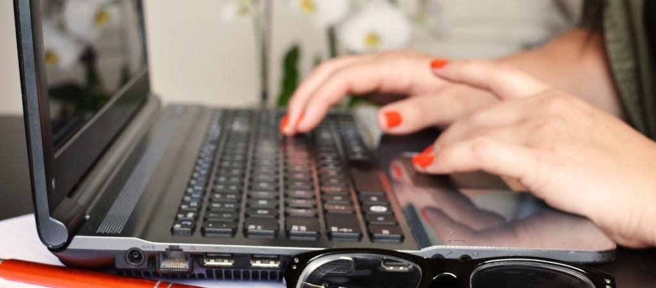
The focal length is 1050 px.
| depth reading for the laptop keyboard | 58 centimetres. |
